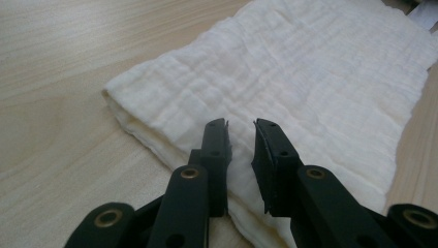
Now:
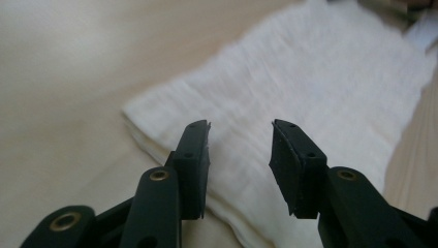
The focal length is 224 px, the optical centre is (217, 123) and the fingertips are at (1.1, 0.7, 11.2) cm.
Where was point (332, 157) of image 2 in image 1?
[337, 138]
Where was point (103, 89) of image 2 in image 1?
[85, 64]
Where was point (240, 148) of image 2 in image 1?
[237, 129]
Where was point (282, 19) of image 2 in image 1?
out of view
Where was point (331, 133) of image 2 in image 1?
[335, 112]
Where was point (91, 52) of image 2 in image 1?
[76, 24]
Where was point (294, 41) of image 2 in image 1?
[293, 17]
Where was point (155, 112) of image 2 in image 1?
[142, 90]
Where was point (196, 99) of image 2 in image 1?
[187, 76]
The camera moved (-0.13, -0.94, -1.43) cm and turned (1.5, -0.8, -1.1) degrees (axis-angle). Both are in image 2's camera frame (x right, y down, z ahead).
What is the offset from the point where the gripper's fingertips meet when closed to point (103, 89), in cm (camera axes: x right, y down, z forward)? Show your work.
Match in image 1: (85, 64)
Lens distortion: small
Without the rotation = (85, 64) rotated by (-1.5, 0.8, 1.1) degrees = (91, 68)
Disparity in y = 68 - 89 = -21 px
Pixels from centre = 68 - 123 = -55 px
Depth = (focal length × move down - pixels from centre × move ahead) / disparity = (224 × (-0.94) - (-55) × (-1.43)) / (-21) = (-210.56 - 78.65) / (-21) = -289.21 / (-21) = 13.8 cm
Right of the camera = (x - centre x) × depth / focal length = (103 - 217) × 13.8 / 224 = -7.0 cm
Down from the camera = (y - centre y) × depth / focal length = (89 - 123) × 13.8 / 224 = -2.1 cm
From the fingertips = (right, down, depth) - fingertips = (-7.0, -2.1, 13.8) - (1.1, 0.7, 11.2) = (-8.1, -2.8, 2.6) cm
Between the fingers? no
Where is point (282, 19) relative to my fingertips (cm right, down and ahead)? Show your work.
Match in image 1: out of view, so can't triangulate
Estimated depth ≈ 23.6 cm
Right of the camera ≈ 6.8 cm
Down from the camera ≈ -11.1 cm
From the fingertips = (right, down, depth) - fingertips = (6.8, -11.1, 23.6) - (1.1, 0.7, 11.2) = (5.7, -11.8, 12.4) cm
Between the fingers? no
